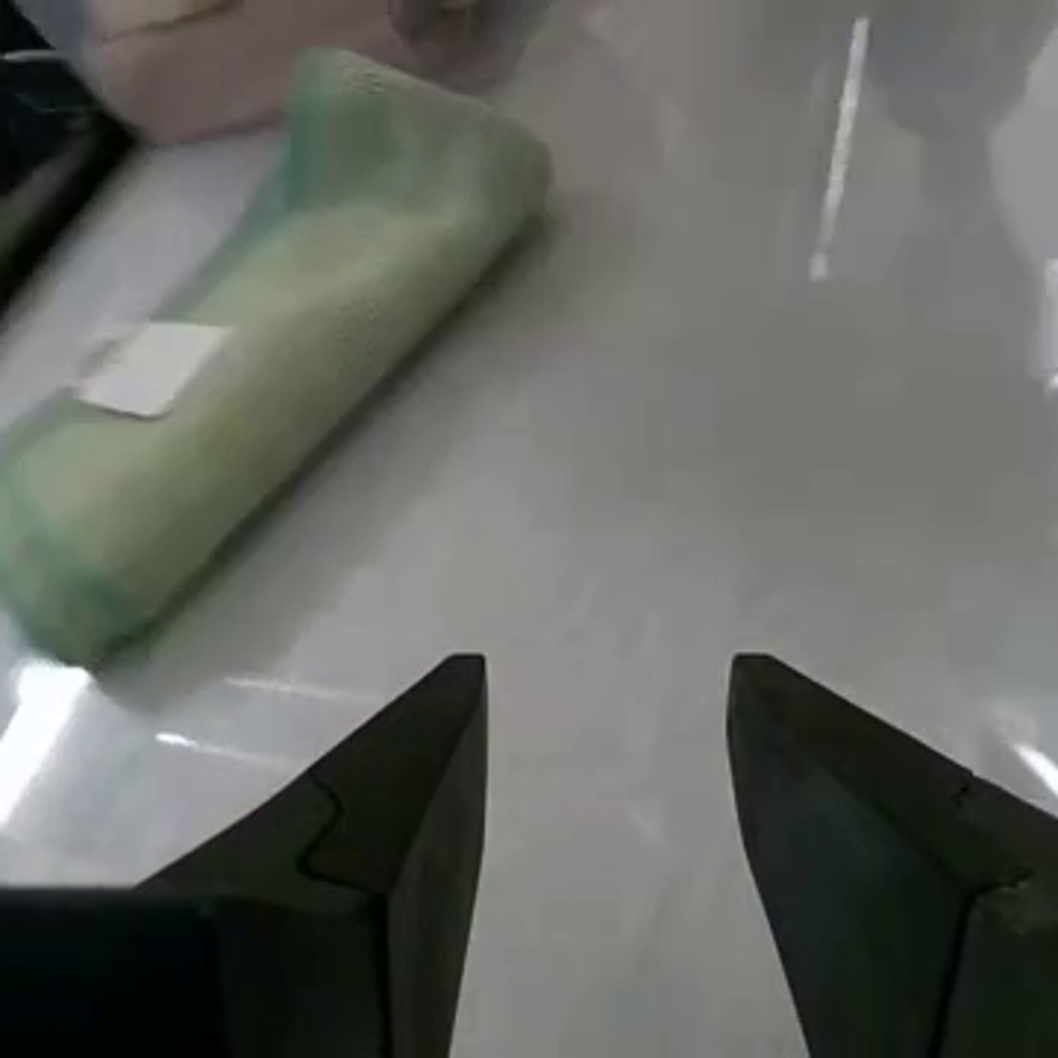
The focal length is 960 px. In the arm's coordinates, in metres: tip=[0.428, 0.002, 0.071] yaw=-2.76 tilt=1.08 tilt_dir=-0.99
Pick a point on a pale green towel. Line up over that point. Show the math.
Pale green towel: pixel (104, 498)
Going straight down, the gripper lands at: (755, 925)
Offset right in the image ≈ -0.147 m
Offset up in the image ≈ 0.114 m
Image right, in the arm's axes = (cos(yaw), sin(yaw)) = (cos(-2.76), sin(-2.76)) = (-0.928, -0.372)
Image up, in the arm's axes = (-sin(yaw), cos(yaw)) = (0.372, -0.928)
Move = offset right · image right + offset up · image up = -0.147 · (-0.928, -0.372) + 0.114 · (0.372, -0.928) = (0.179, -0.051) m
New position = tip + move = (0.428, 0.002) + (0.179, -0.051) = (0.607, -0.049) m
Distance to move = √(0.179² + (-0.051)²) = 0.186 m
Lined up already (within 0.02 m)? 0.186 ≥ 0.02, so no
